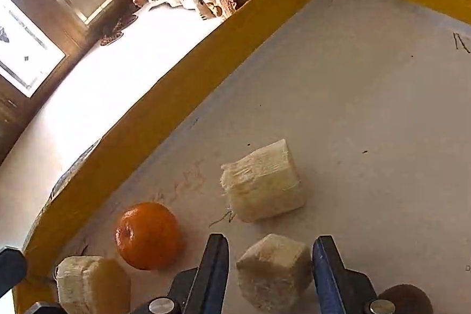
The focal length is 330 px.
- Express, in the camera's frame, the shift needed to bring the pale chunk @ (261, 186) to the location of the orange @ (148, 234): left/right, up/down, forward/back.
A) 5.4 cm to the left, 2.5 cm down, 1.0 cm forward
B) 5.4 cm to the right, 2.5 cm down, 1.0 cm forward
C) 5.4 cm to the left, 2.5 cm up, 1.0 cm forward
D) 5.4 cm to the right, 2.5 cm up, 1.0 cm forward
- A)
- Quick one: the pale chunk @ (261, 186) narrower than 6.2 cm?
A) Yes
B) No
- A)
